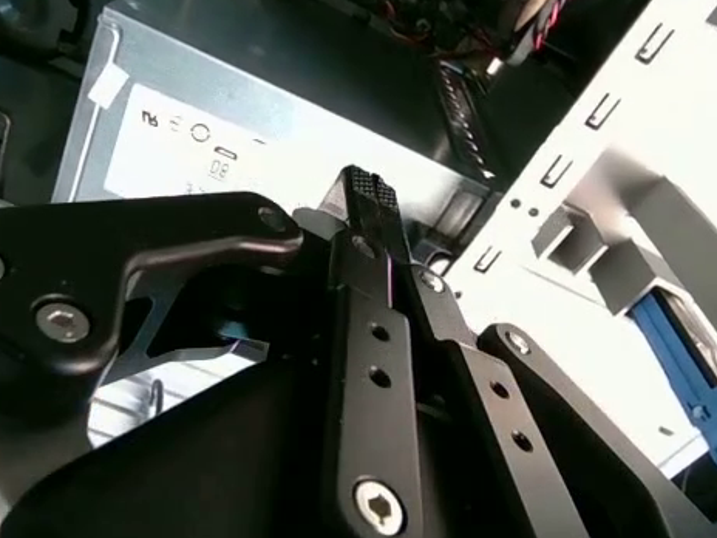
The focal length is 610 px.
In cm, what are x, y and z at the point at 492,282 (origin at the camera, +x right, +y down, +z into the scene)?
(4.7, 0.4, 21.9)

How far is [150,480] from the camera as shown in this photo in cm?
6.3

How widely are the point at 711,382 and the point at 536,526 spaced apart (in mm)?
302

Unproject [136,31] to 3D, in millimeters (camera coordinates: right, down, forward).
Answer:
(-68, -73, 182)

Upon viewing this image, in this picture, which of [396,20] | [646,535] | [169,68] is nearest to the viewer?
[646,535]

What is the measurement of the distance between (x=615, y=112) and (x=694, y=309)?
9.90 inches

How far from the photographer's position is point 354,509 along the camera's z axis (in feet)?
0.206

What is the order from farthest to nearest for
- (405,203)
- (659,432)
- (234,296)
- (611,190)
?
(659,432) → (611,190) → (405,203) → (234,296)

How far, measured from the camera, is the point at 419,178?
211mm

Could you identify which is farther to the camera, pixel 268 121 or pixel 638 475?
pixel 268 121

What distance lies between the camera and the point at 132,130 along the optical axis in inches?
7.88

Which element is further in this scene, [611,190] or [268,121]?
[611,190]

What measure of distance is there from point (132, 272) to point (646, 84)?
157mm

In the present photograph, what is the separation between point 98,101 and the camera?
0.194 m

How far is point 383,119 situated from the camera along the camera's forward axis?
0.217m

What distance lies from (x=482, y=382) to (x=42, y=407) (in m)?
0.062

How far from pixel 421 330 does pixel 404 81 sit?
0.588ft

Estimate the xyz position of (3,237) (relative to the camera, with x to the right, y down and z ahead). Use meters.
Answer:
(-0.047, -0.004, 0.077)

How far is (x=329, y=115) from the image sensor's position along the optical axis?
0.198 meters

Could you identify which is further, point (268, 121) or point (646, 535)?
point (268, 121)

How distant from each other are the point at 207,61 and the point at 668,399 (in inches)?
18.18

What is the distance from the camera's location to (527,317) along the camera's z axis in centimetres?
45.3

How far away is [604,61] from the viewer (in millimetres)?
175
